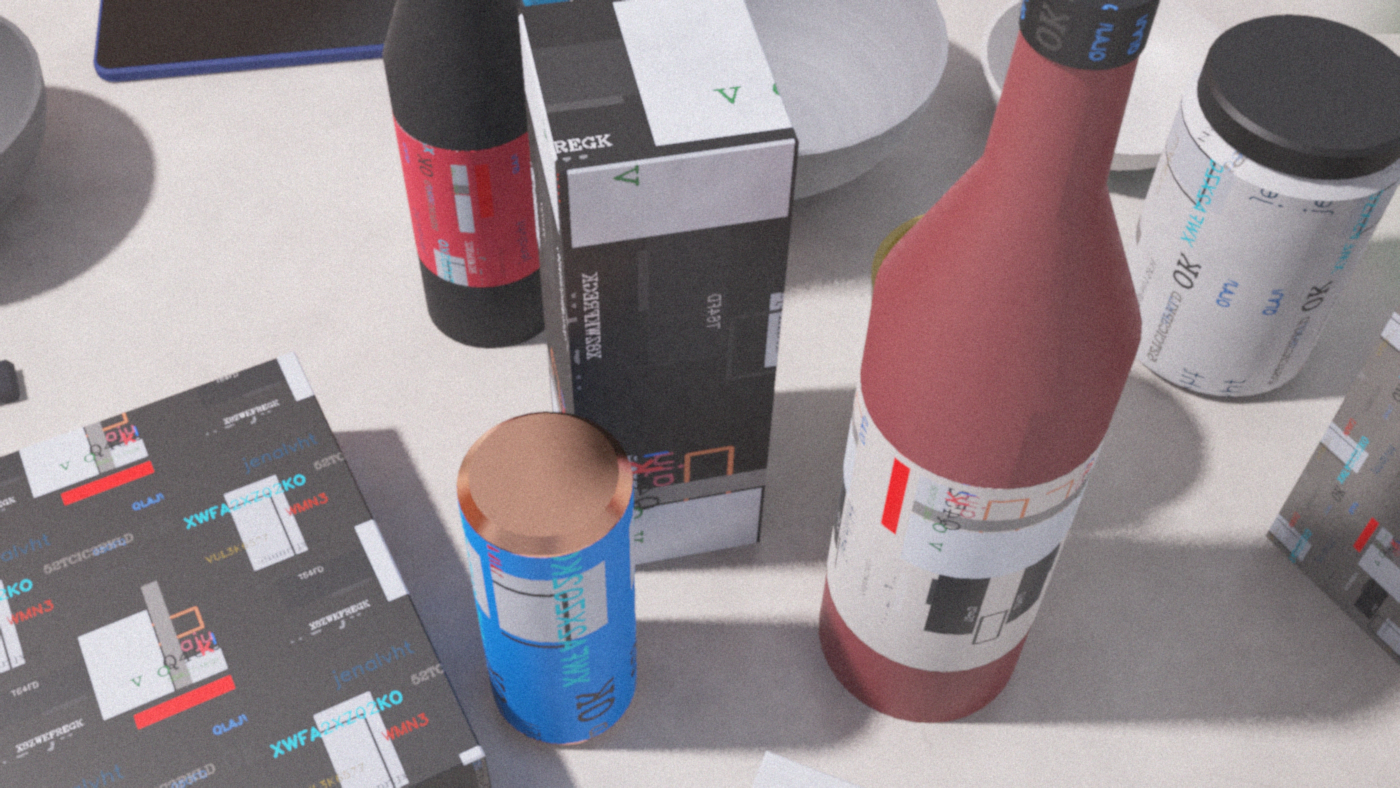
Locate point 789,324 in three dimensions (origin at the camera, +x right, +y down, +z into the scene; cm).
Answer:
(3.9, -3.1, 67.3)

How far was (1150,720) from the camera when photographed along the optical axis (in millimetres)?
559

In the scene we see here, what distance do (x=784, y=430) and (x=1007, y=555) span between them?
182mm

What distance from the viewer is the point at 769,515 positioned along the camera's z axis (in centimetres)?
61.1

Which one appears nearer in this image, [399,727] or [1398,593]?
[399,727]

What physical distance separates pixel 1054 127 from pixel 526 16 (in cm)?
18.0

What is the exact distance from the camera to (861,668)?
54.5 cm

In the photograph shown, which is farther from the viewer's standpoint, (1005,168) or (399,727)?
(399,727)

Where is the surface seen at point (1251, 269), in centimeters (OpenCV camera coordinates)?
(21.2, -4.8, 58.8)

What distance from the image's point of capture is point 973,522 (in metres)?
0.452

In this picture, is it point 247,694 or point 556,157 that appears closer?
point 556,157

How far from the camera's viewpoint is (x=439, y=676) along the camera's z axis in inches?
19.86

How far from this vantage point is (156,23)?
77.7 centimetres

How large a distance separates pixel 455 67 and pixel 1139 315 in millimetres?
258

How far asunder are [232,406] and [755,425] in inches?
7.75

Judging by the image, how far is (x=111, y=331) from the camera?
662mm

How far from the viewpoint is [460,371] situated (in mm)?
653

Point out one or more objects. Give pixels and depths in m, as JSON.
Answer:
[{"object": "can", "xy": [553, 572], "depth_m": 0.452}, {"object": "bottle", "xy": [988, 382], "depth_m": 0.407}]
